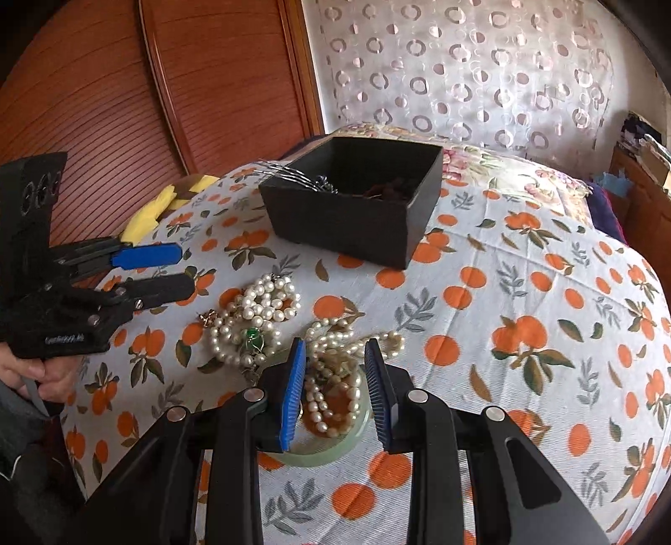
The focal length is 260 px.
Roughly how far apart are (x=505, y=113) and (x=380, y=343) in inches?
80.62

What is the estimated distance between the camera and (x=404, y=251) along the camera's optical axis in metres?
0.171

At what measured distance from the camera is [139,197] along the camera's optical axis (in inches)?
25.71

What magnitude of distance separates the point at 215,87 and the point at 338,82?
58.48 inches

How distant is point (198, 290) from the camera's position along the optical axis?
0.209 metres

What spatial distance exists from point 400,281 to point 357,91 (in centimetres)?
220.9

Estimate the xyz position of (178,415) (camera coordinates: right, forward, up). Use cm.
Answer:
(-5.0, 6.3, -4.2)

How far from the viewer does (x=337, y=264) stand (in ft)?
0.663

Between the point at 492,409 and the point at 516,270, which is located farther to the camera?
the point at 516,270

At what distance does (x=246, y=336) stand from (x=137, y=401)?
4.35 inches

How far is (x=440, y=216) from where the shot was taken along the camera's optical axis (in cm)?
22.6

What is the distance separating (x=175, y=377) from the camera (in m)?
0.152

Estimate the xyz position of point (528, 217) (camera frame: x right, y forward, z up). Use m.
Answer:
(0.203, 0.207, 0.069)

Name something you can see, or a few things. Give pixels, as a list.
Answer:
- pale green bangle (331, 452)

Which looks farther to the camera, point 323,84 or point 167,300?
point 323,84

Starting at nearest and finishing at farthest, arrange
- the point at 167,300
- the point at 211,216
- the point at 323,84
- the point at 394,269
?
the point at 167,300 → the point at 394,269 → the point at 211,216 → the point at 323,84

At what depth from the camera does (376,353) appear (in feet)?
0.345

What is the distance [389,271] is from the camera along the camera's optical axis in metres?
0.189
